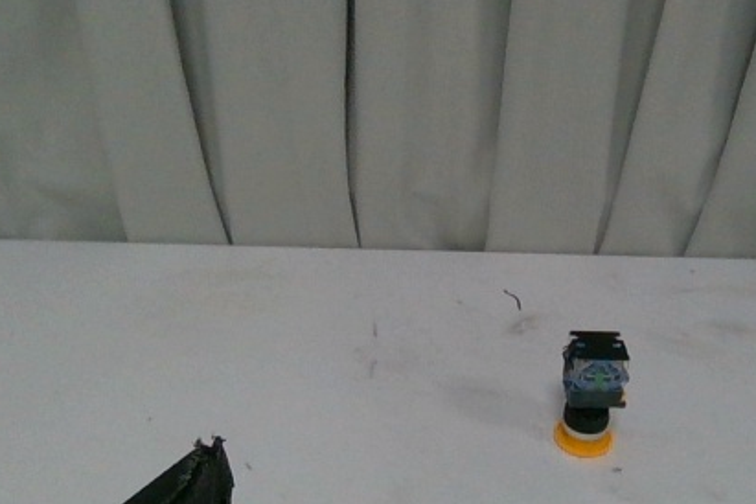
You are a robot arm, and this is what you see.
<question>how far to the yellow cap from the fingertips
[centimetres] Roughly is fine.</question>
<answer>approx 38 centimetres</answer>
